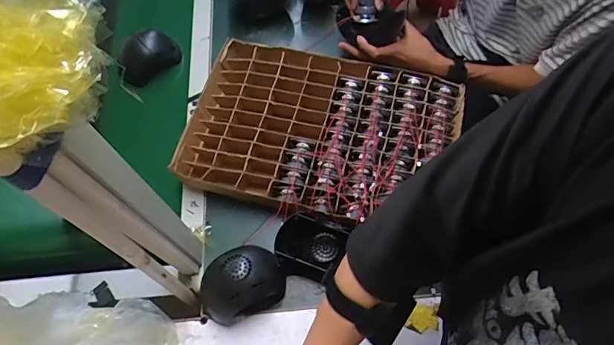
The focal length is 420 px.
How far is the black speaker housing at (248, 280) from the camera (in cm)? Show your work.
Edges: (202, 309), (284, 273)
Real size ≈ 13.5 cm
Apparent size = √((284 - 202)² + (309 - 273)²) = 90 px
Depth = focal length × real size / apparent size = 420 × 13.5 / 90 = 63.0 cm
